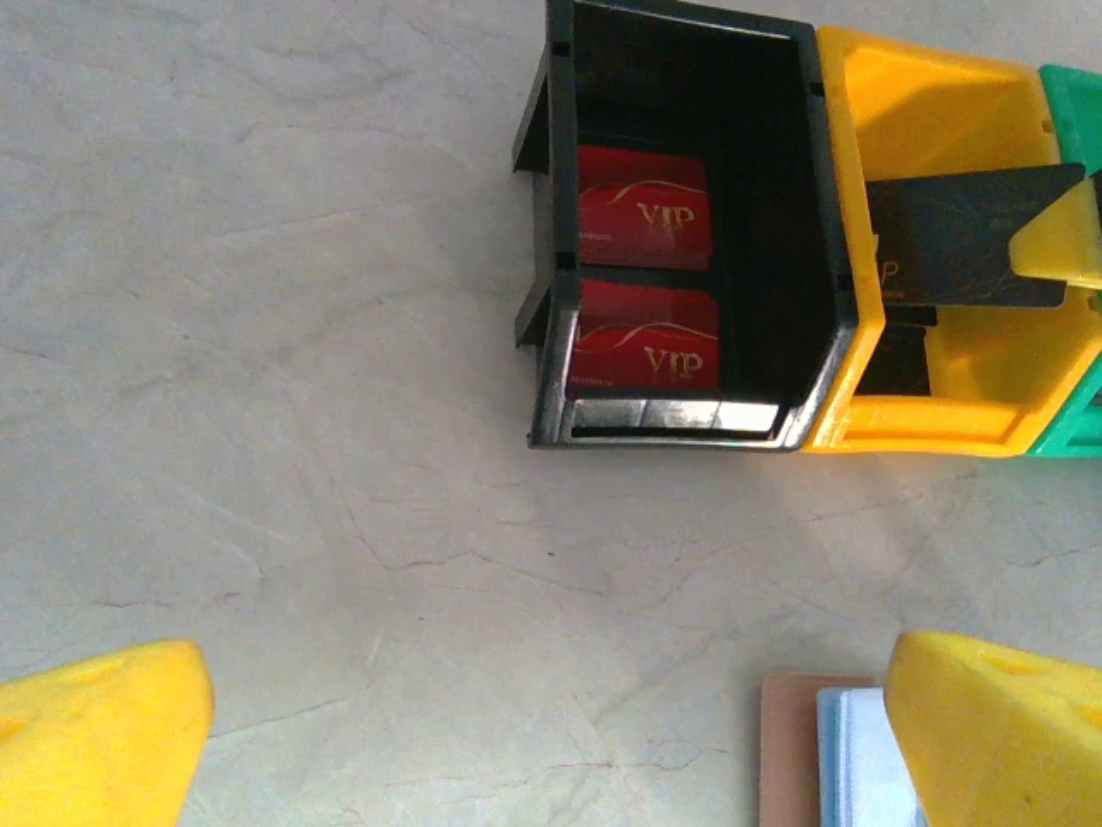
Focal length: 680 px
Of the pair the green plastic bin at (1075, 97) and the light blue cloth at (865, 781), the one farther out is the green plastic bin.
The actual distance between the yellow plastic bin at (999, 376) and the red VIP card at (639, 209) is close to 0.192 m.
